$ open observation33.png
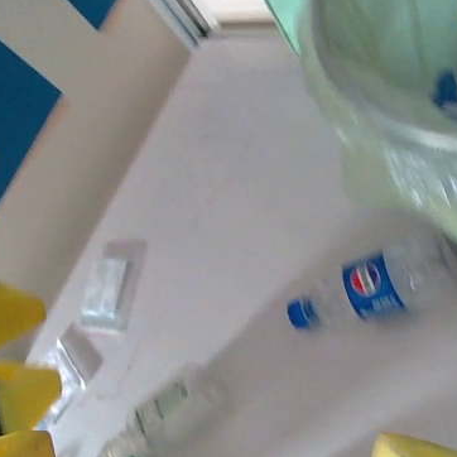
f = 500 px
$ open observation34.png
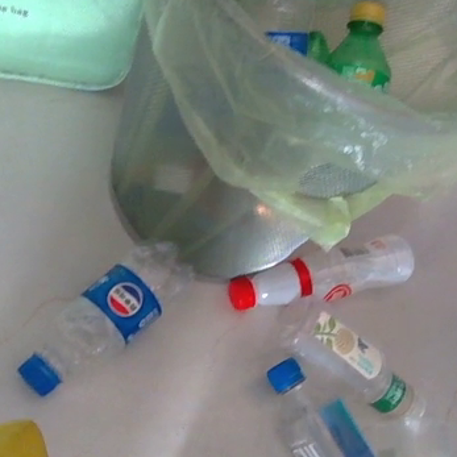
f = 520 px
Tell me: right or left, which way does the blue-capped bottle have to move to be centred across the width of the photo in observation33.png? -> Left
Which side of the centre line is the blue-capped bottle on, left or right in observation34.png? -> Left
